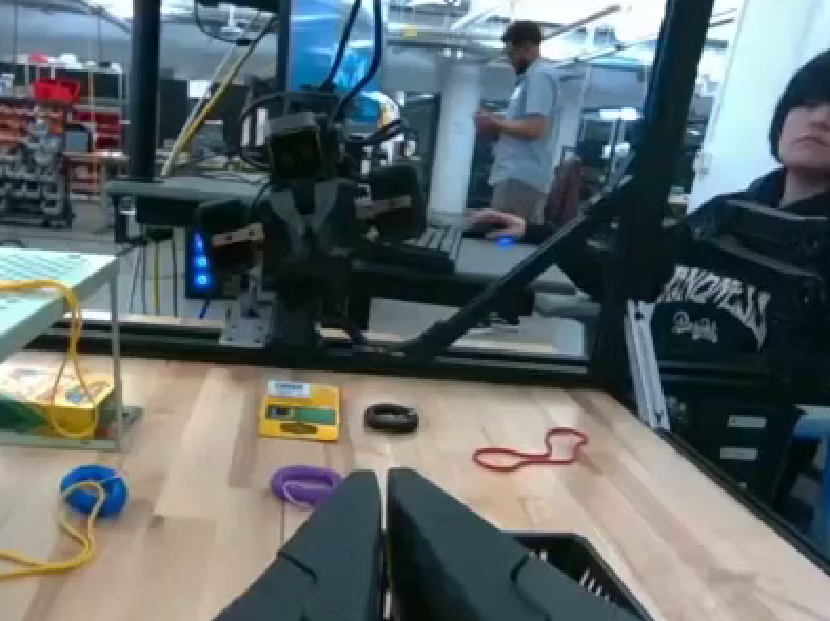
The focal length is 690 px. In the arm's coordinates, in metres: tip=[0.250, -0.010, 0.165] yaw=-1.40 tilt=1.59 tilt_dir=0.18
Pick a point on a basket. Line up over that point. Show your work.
Basket: pixel (565, 550)
Where the gripper would land: below the image
Gap right in the image ≈ 0.132 m
Gap up in the image ≈ 0.221 m
Image right, in the arm's axes = (cos(yaw), sin(yaw)) = (cos(-1.40), sin(-1.40)) = (0.170, -0.985)
Image up, in the arm's axes = (-sin(yaw), cos(yaw)) = (0.985, 0.170)
Move = gap right × image right + gap up × image up = 0.132 × (0.170, -0.985) + 0.221 × (0.985, 0.170) = (0.240, -0.092) m
Target = tip + move = (0.250, -0.010) + (0.240, -0.092) = (0.490, -0.102) m
Length of the move = √(0.240² + (-0.092)²) = 0.257 m
Lined up before moving (within 0.02 m)? 0.257 ≥ 0.02, so no
